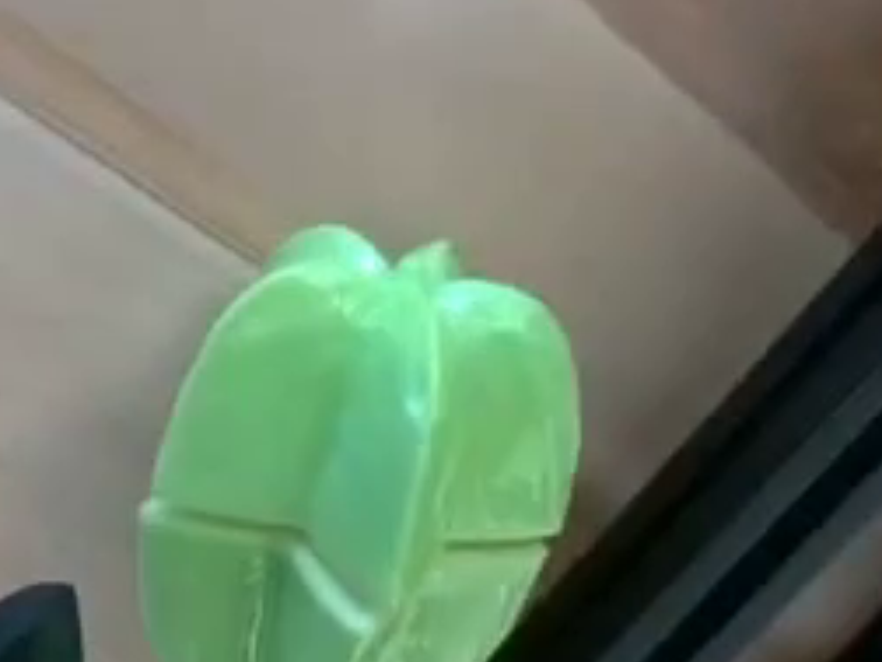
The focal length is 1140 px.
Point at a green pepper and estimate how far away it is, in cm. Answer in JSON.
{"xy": [369, 506], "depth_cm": 12.7}
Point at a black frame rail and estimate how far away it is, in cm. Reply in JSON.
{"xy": [831, 506], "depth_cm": 16.3}
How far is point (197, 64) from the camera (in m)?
0.140
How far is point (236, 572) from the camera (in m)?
0.136
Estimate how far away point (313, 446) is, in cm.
12.9
